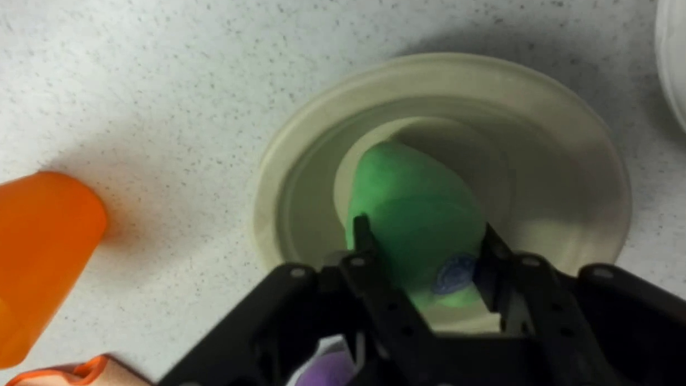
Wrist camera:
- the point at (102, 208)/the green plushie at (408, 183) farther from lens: the point at (102, 208)
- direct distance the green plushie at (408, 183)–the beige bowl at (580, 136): 6.2 centimetres
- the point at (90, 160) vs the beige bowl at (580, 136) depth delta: 7.8 centimetres
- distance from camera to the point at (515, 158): 18.6 centimetres
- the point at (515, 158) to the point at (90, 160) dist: 21.9 centimetres
